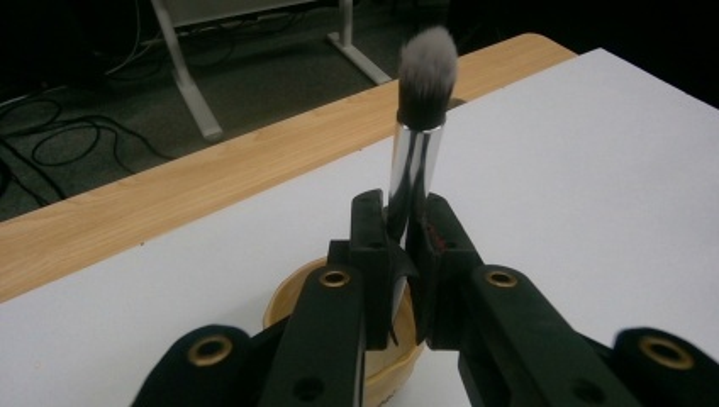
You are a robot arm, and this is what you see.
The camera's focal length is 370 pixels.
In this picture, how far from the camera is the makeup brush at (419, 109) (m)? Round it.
0.07 m
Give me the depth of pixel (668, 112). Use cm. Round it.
42 cm
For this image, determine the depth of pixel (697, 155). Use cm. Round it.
37 cm
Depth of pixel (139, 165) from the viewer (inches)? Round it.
50 in
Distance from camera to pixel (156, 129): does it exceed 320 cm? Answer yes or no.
No
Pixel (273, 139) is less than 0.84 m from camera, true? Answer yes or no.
Yes
